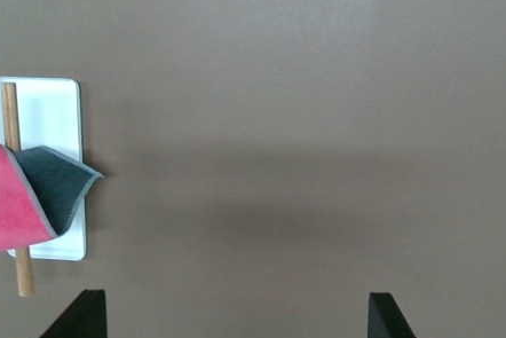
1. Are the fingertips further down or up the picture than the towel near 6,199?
Down.
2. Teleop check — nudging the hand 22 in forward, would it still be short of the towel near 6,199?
No.
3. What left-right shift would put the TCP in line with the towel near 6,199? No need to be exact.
Left by 26 cm.
